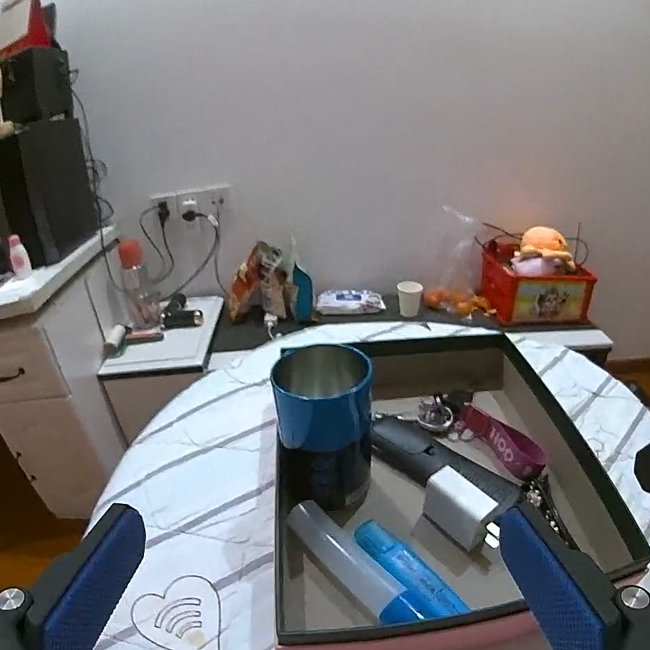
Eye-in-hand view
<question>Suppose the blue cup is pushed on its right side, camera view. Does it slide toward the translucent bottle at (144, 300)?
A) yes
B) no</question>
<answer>A) yes</answer>
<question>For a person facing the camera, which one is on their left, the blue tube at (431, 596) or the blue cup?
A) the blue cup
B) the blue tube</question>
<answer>B) the blue tube</answer>
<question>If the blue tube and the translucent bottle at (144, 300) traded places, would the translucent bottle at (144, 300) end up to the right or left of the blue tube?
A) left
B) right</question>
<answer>B) right</answer>
